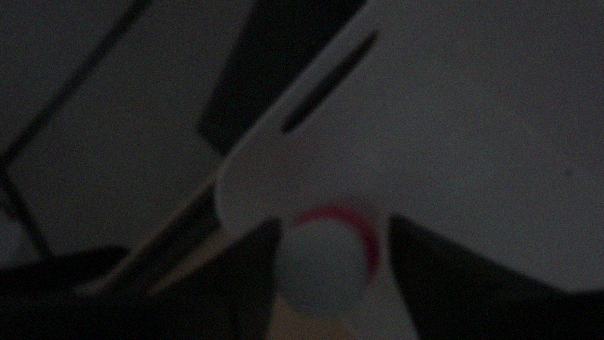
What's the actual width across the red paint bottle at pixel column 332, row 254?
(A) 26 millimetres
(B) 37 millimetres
(A)
